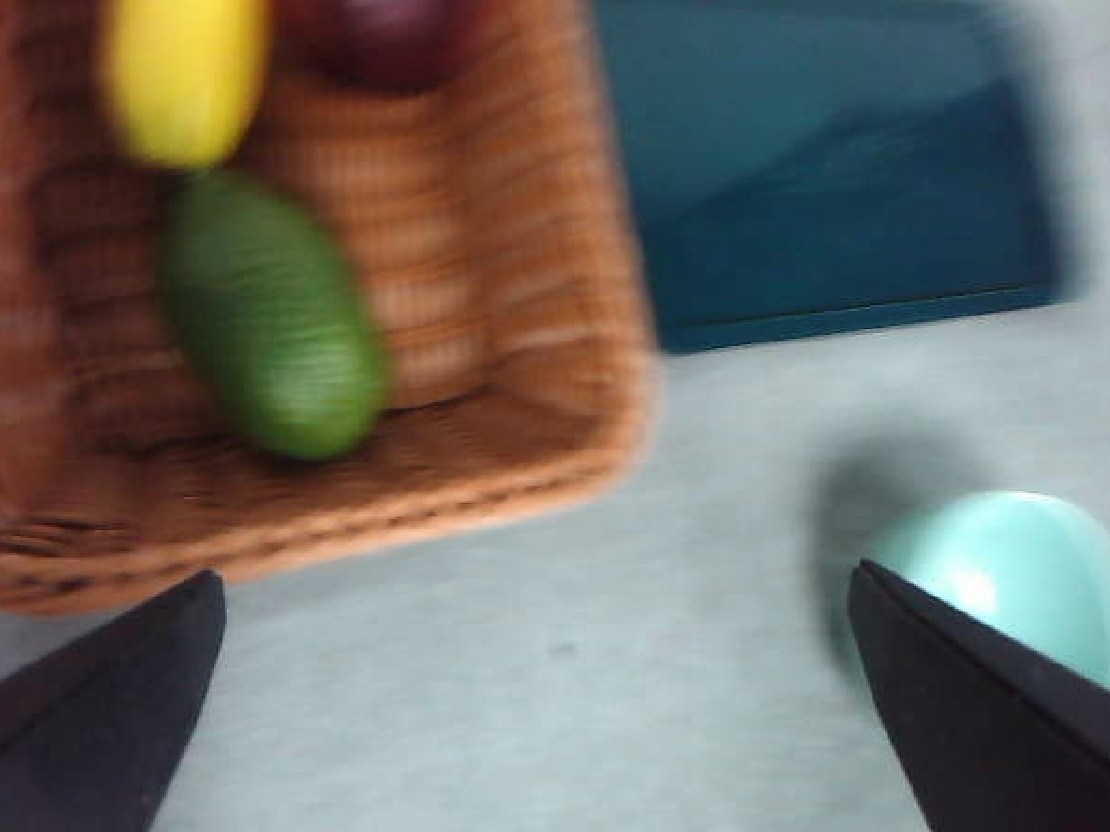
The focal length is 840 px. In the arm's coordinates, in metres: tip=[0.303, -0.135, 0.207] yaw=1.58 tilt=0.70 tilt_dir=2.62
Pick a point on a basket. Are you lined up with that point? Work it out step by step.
Basket: pixel (546, 416)
Where the gripper would land, going straight down: (335, 588)
Error right in the picture: about 0.059 m
Error up in the picture: about 0.054 m
Picture right, in the arm's axes = (cos(yaw), sin(yaw)) = (cos(1.58), sin(1.58)) = (-0.009, 1.000)
Picture up, in the arm's axes = (-sin(yaw), cos(yaw)) = (-1.000, -0.009)
Move = error right * picture right + error up * picture up = 0.059 * (-0.009, 1.000) + 0.054 * (-1.000, -0.009) = (-0.055, 0.059) m
New position = tip + move = (0.303, -0.135) + (-0.055, 0.059) = (0.248, -0.076) m
Distance to move = sqrt((-0.055)^2 + 0.059^2) = 0.081 m
Lined up (within 0.02 m)? 0.081 >= 0.02, so no
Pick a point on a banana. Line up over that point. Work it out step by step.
Banana: pixel (183, 43)
Where the gripper would land, going straight down: (335, 588)
Error right in the picture: about -0.060 m
Error up in the picture: about 0.151 m
Picture right, in the arm's axes = (cos(yaw), sin(yaw)) = (cos(1.58), sin(1.58)) = (-0.009, 1.000)
Picture up, in the arm's axes = (-sin(yaw), cos(yaw)) = (-1.000, -0.009)
Move = error right * picture right + error up * picture up = -0.060 * (-0.009, 1.000) + 0.151 * (-1.000, -0.009) = (-0.150, -0.061) m
New position = tip + move = (0.303, -0.135) + (-0.150, -0.061) = (0.153, -0.196) m
Distance to move = sqrt((-0.150)^2 + (-0.061)^2) = 0.162 m
Already lined up (within 0.02 m)? 0.162 >= 0.02, so no
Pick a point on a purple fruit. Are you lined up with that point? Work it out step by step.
Purple fruit: pixel (390, 4)
Where the gripper would land, going straight down: (335, 588)
Error right in the picture: about -0.006 m (measured in the arm's xy plane; from this camera angle, the point appears right of the landing spot)
Error up in the picture: about 0.163 m
Picture right, in the arm's axes = (cos(yaw), sin(yaw)) = (cos(1.58), sin(1.58)) = (-0.009, 1.000)
Picture up, in the arm's axes = (-sin(yaw), cos(yaw)) = (-1.000, -0.009)
Move = error right * picture right + error up * picture up = -0.006 * (-0.009, 1.000) + 0.163 * (-1.000, -0.009) = (-0.163, -0.007) m
New position = tip + move = (0.303, -0.135) + (-0.163, -0.007) = (0.140, -0.142) m
Distance to move = sqrt((-0.163)^2 + (-0.007)^2) = 0.163 m
Lined up (within 0.02 m)? 0.163 >= 0.02, so no
